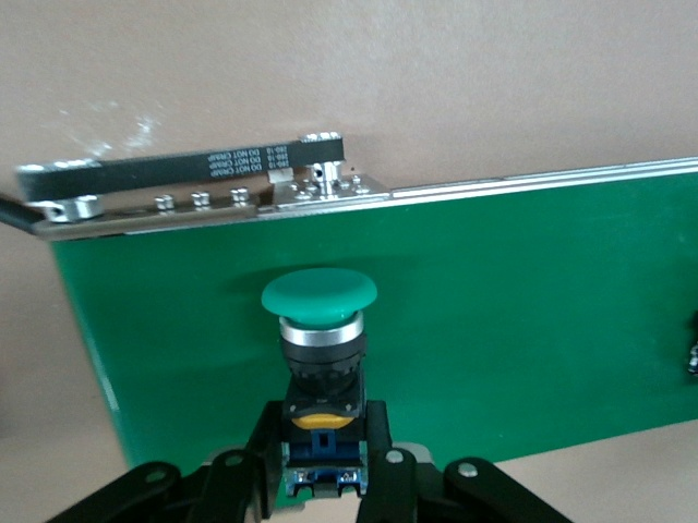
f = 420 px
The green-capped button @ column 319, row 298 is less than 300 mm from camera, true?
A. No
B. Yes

B

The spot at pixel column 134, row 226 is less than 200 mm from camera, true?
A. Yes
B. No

A

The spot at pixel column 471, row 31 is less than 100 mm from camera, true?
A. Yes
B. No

B

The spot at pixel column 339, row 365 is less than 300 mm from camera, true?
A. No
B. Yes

B

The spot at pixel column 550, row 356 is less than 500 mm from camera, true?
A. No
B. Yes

B

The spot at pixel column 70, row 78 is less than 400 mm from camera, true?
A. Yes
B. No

A

